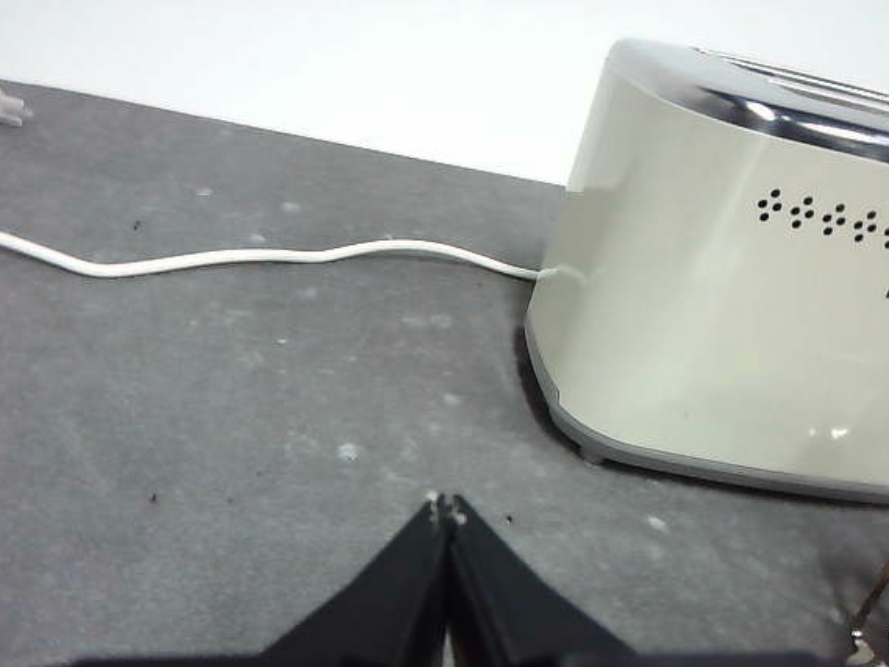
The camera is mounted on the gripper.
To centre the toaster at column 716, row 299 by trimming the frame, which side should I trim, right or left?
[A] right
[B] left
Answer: [B]
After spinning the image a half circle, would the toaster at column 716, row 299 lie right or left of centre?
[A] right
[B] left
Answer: [B]
